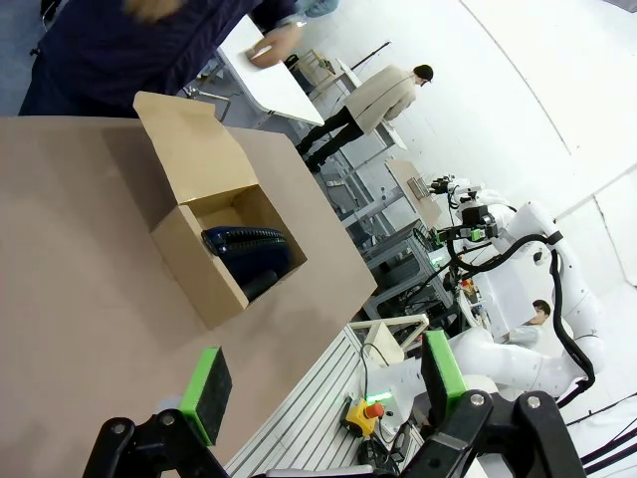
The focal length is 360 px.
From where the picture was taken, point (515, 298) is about 2.38m away.
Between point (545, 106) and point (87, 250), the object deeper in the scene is point (545, 106).
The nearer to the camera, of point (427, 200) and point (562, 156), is point (427, 200).
